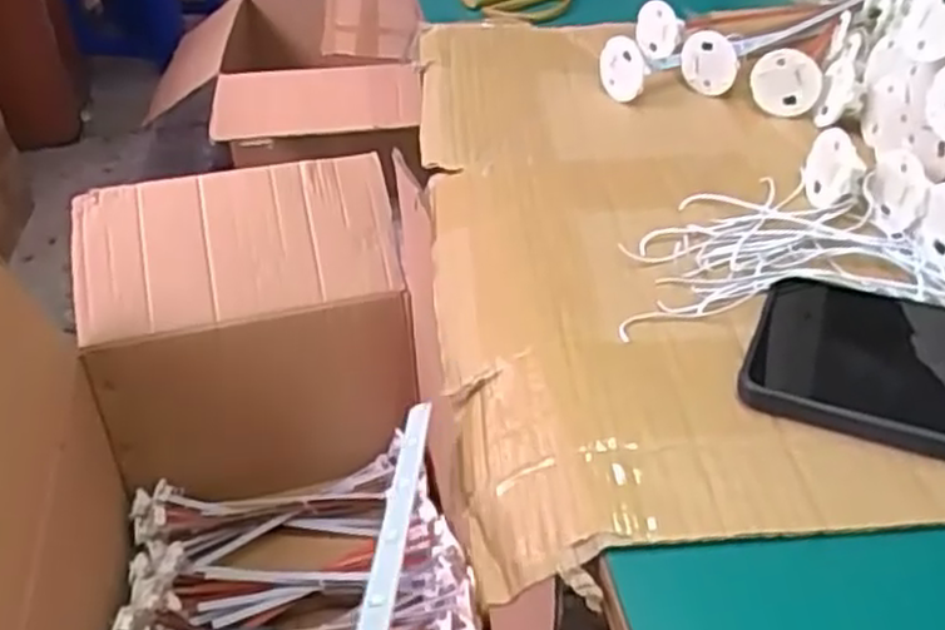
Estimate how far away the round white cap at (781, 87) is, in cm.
51.9
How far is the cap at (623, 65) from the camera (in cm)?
54.8
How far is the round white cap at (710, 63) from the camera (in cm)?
55.1
